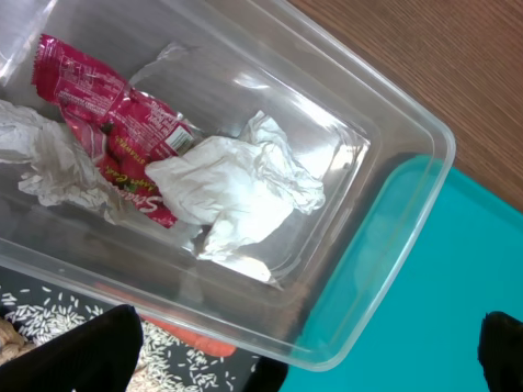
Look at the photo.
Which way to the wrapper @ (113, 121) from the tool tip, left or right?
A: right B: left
B
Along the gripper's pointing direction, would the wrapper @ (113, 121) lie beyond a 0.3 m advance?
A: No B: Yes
A
